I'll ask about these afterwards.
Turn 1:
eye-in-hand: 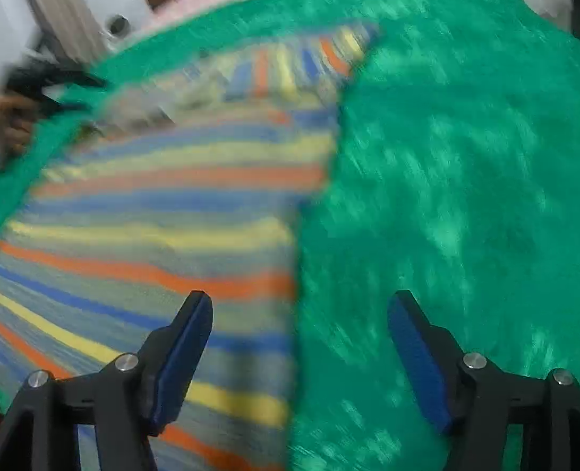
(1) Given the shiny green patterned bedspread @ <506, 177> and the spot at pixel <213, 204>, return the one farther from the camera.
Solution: My answer is the spot at pixel <213, 204>.
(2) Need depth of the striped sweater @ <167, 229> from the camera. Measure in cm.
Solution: That's 19.7 cm.
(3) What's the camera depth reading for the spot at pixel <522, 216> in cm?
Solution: About 13.6 cm from the camera.
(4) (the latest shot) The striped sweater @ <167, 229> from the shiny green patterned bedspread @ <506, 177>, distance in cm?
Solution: Close to 20.6 cm.
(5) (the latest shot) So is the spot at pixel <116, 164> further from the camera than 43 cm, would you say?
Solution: No
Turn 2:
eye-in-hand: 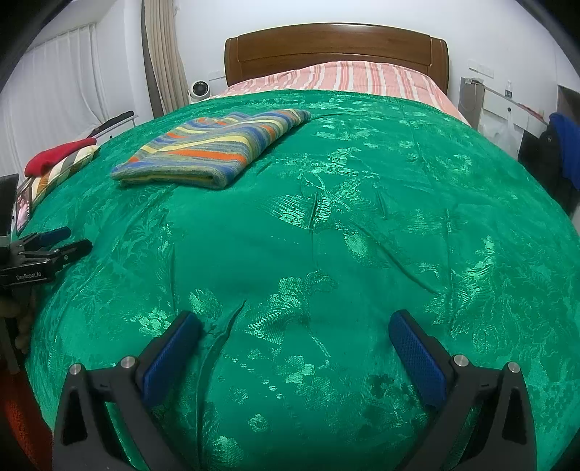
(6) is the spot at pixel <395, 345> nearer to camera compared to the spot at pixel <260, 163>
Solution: Yes
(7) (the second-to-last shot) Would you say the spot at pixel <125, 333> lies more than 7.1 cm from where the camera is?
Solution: Yes
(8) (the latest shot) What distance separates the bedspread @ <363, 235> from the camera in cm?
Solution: Approximately 12.7 cm.
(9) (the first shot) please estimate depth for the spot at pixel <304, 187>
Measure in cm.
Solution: It's 18.9 cm away.
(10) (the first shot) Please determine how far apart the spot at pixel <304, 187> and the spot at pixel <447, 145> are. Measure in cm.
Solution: Approximately 9.4 cm.
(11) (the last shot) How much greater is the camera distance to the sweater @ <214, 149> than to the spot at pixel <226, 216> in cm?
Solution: The sweater @ <214, 149> is farther by 5.2 cm.
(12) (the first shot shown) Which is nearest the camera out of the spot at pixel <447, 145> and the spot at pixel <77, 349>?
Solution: The spot at pixel <77, 349>, I think.
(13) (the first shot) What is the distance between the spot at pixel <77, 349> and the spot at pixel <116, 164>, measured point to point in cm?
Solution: They're about 19.0 cm apart.
